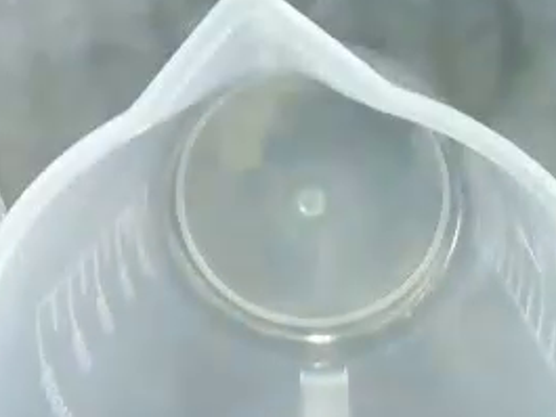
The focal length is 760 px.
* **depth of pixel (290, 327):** 21.5 centimetres
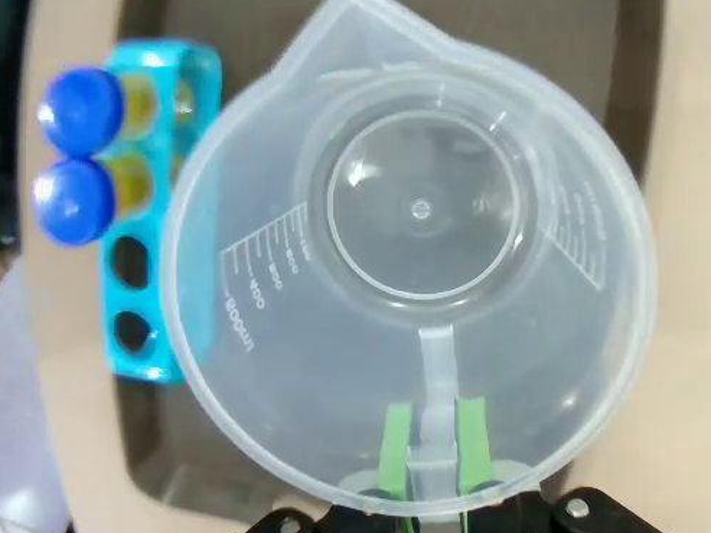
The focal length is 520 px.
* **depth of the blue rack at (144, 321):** 26.3 centimetres
